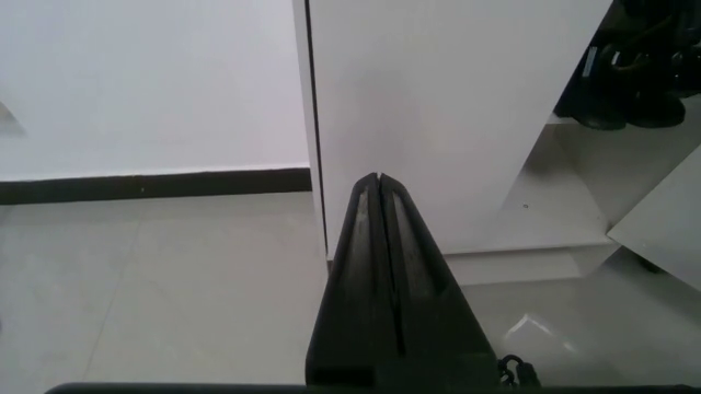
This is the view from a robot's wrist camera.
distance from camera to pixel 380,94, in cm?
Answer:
36.0 centimetres.
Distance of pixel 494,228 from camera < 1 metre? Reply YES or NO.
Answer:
YES.
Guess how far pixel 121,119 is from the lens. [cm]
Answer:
69.1 centimetres.
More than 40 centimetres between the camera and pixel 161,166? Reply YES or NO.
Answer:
YES.
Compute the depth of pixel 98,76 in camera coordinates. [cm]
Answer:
62.3 centimetres.
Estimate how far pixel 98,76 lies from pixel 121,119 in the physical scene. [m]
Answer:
0.092 metres.
